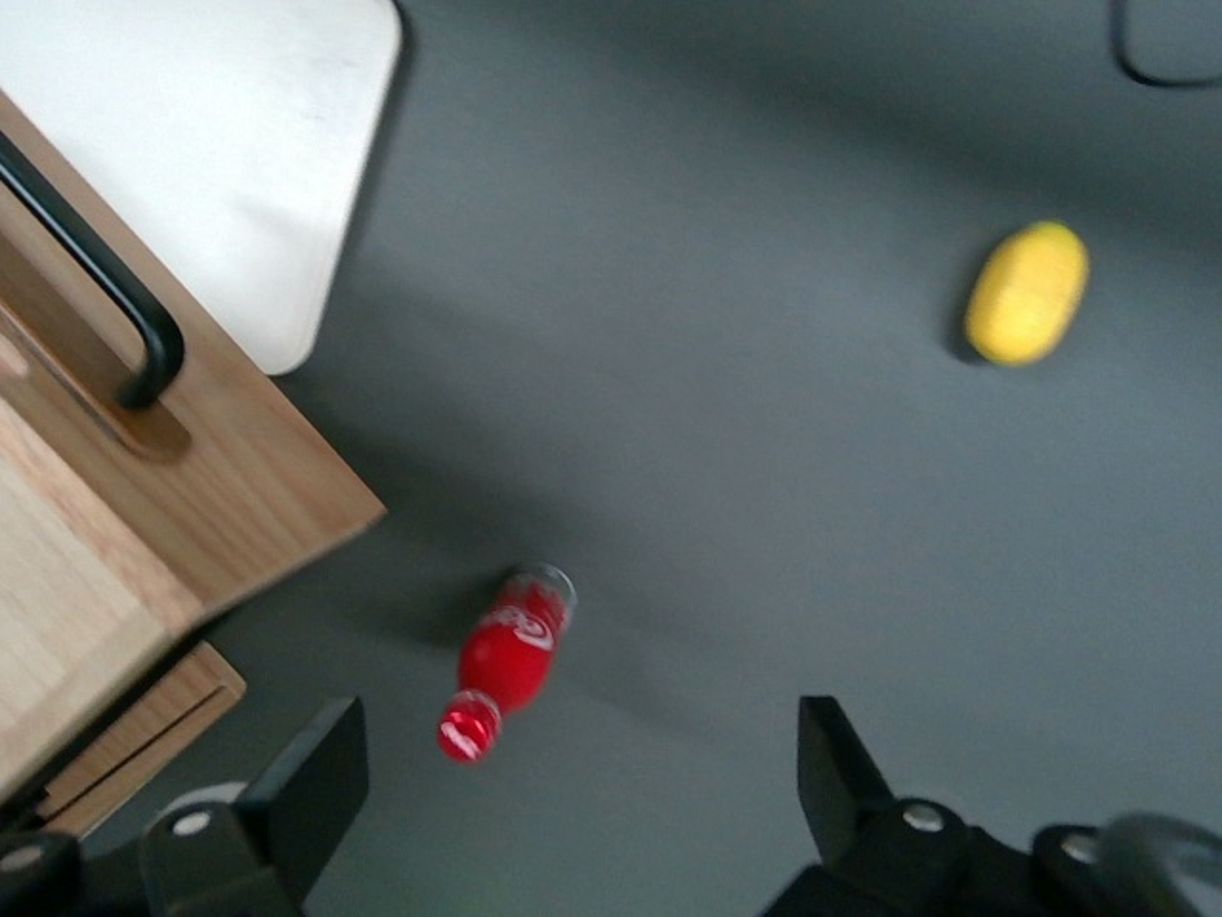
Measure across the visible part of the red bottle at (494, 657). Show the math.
Physical size ≈ 5.0 cm
Opposite edges: (467, 644), (544, 682)
Apparent size = sqrt((544 - 467)^2 + (682 - 644)^2) = 86 px
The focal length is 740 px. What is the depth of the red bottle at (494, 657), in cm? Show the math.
Distance from the camera = focal length * physical size / apparent size = 740 * 5.0 / 86 = 43.0 cm
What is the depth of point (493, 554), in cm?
54.3
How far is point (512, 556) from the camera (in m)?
0.54
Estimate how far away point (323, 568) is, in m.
0.56
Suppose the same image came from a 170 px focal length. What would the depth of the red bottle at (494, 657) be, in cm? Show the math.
Distance from the camera = focal length * physical size / apparent size = 170 * 5.0 / 86 = 9.9 cm
